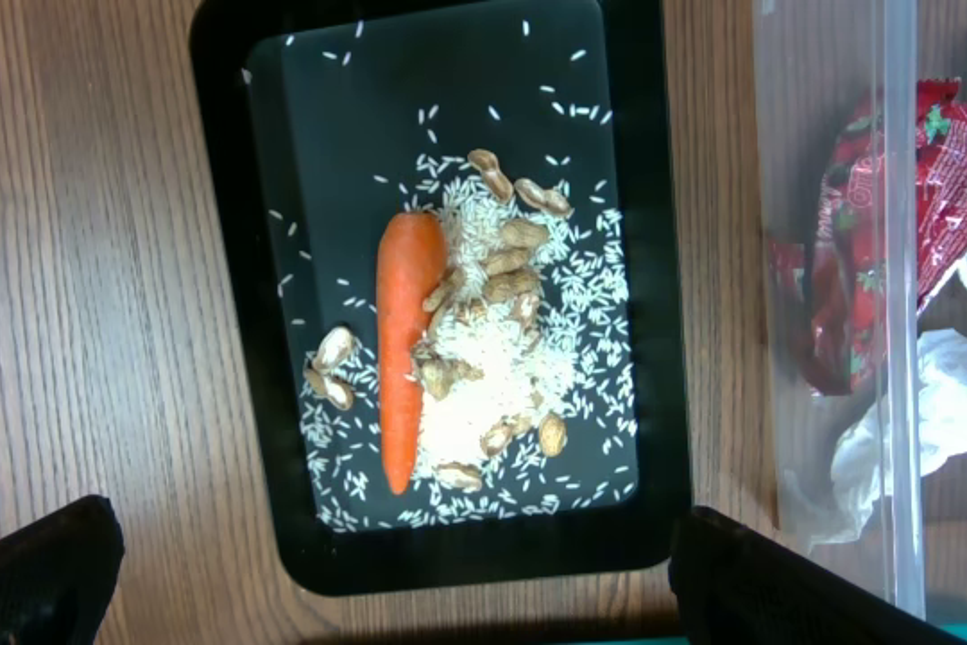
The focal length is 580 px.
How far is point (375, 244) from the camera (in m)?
0.28
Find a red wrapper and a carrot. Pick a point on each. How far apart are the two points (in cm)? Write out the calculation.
Red wrapper: at (831, 303), depth: about 23.9 cm
Carrot: at (414, 248), depth: about 25.4 cm
Offset in the image plane: about 17.4 cm
Depth offset = 25.4 - 23.9 = 1.5 cm
Total distance = sqrt(offset in the image plane^2 + depth offset^2) = sqrt(17.4^2 + 1.5^2) = 17.5 cm
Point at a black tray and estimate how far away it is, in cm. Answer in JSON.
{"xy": [607, 538], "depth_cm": 29.0}
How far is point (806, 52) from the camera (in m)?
0.26
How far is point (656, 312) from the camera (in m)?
0.28
